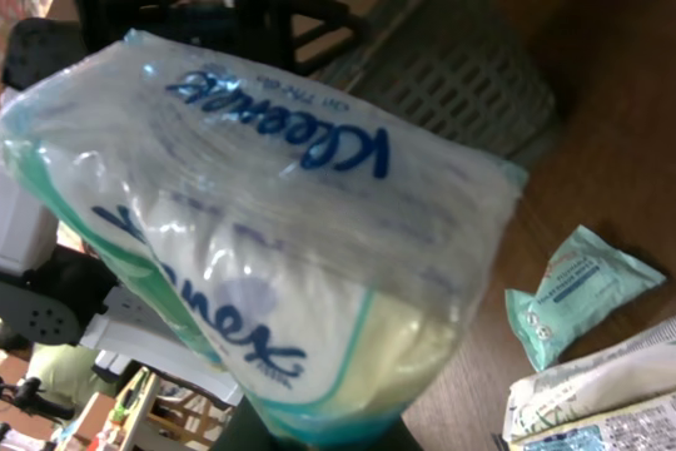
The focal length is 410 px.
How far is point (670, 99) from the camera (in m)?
0.456
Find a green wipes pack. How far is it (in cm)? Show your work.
Pixel: (596, 277)
Opposite edges: (515, 333), (622, 253)
Span in pixels = √((622 − 515)² + (333 − 253)²) = 134 px
Actual span ≈ 12.5 cm
Distance from the camera = focal length × actual span ÷ span in pixels = 410 × 12.5 ÷ 134 = 38.2 cm
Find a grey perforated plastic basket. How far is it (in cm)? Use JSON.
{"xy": [442, 69], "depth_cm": 49.7}
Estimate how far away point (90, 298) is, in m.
0.436
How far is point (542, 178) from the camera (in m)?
0.545
